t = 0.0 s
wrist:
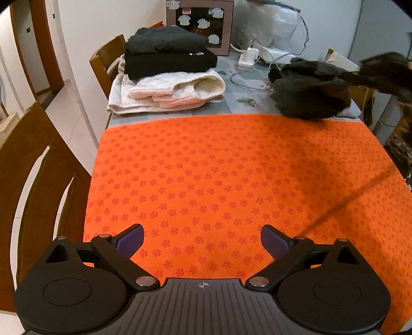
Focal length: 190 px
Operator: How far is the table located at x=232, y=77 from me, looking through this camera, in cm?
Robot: 58.3 cm.
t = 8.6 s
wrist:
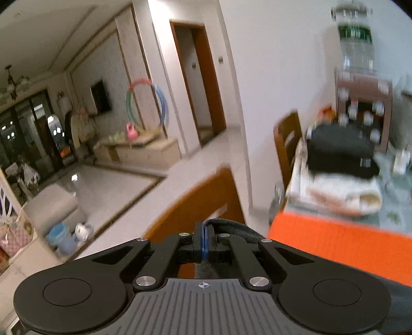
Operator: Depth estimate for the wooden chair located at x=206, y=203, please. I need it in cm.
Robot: 48.6 cm.
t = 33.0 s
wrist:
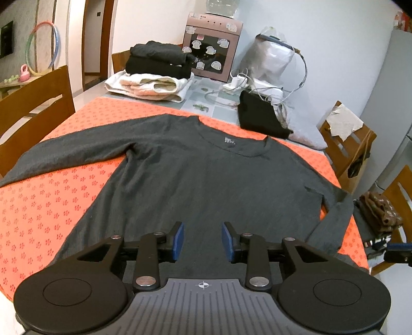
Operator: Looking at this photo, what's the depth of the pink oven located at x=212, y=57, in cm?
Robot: 83.9 cm.
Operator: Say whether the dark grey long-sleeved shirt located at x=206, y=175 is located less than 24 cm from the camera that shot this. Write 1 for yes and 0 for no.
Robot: 0
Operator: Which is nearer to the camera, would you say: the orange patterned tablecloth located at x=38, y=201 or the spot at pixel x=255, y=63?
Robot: The orange patterned tablecloth located at x=38, y=201.
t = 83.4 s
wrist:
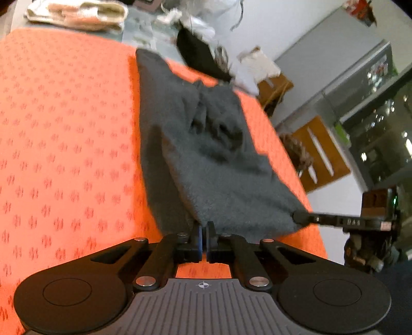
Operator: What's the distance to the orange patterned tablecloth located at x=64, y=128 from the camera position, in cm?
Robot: 18.2 cm.
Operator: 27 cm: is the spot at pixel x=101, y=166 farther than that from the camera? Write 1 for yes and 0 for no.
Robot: 0
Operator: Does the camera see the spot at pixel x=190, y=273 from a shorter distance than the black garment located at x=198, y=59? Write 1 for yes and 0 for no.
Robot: 1
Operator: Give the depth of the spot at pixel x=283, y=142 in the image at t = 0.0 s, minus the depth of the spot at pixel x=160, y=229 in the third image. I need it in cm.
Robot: 12.2 cm.
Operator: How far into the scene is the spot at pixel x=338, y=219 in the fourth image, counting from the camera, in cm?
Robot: 22.8 cm.
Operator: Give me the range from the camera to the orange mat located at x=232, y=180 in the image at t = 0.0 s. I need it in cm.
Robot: 32.1 cm.
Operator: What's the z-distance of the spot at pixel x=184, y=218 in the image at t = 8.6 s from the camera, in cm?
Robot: 44.0 cm.
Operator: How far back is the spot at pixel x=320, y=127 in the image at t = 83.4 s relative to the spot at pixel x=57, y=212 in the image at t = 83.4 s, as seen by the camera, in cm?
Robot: 86.8 cm.
